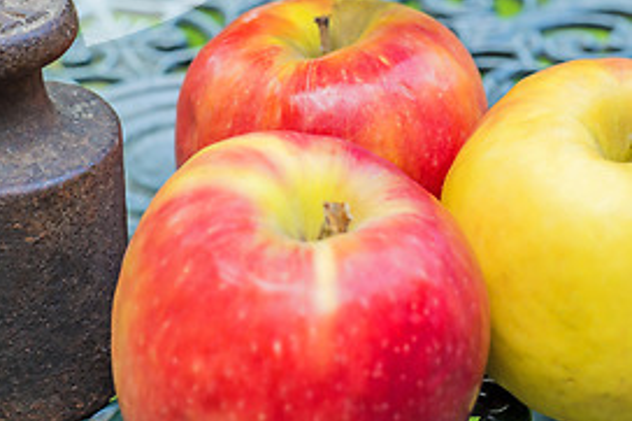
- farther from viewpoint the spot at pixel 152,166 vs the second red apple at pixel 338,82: the spot at pixel 152,166
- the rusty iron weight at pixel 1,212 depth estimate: 53.3 centimeters
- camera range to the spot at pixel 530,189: 53.0 centimeters
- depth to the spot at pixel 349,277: 49.7 centimeters
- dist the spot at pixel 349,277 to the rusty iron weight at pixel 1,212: 8.5 centimeters
